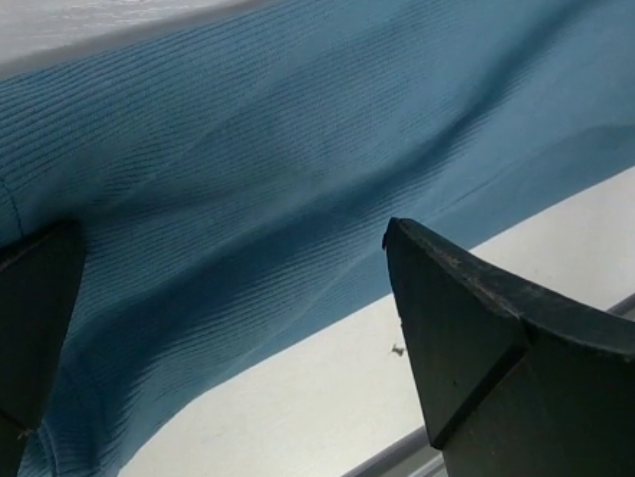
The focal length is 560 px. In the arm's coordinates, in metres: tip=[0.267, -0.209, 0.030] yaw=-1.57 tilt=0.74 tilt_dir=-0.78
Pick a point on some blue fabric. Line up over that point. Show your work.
Blue fabric: at (456, 84)
Where the gripper would land: (202, 205)
Error right in the picture: about 0.107 m
Error up in the picture: about 0.021 m
Picture right, in the arm's axes = (cos(yaw), sin(yaw)) = (cos(-1.57), sin(-1.57)) = (0.001, -1.000)
Picture up, in the arm's axes = (-sin(yaw), cos(yaw)) = (1.000, 0.001)
Move = error right * picture right + error up * picture up = 0.107 * (0.001, -1.000) + 0.021 * (1.000, 0.001) = (0.021, -0.107) m
Goal = tip + move = (0.267, -0.209) + (0.021, -0.107) = (0.288, -0.316) m
Length of the move = sqrt(0.021^2 + (-0.107)^2) = 0.109 m
Lined up already (within 0.02 m)? 0.109 >= 0.02, so no
